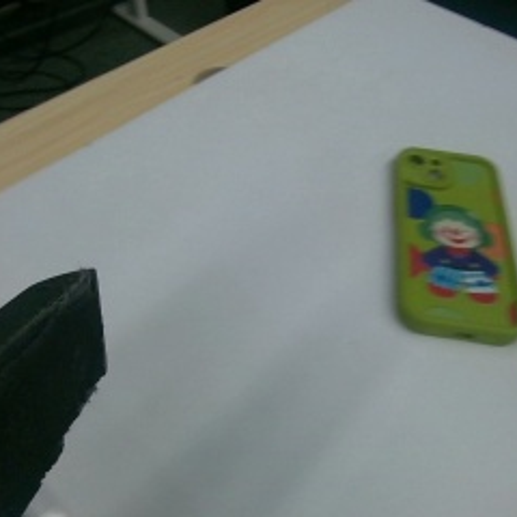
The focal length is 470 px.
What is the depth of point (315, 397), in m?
0.246
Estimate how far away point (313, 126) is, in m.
0.376
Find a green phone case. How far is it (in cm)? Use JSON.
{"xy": [459, 289], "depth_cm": 27.7}
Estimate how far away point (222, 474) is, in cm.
22.1
